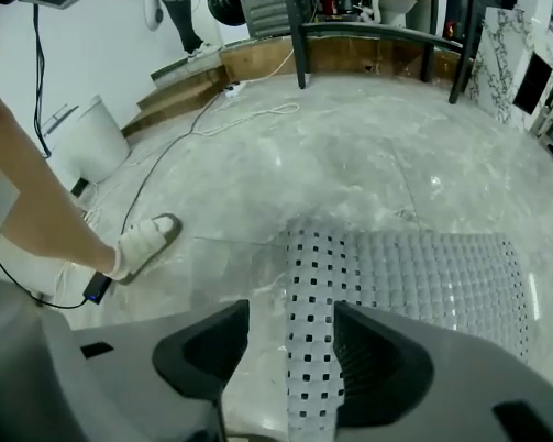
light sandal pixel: column 141, row 243
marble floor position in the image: column 379, row 154
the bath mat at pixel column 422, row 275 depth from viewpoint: 248 mm
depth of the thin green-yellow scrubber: not in view
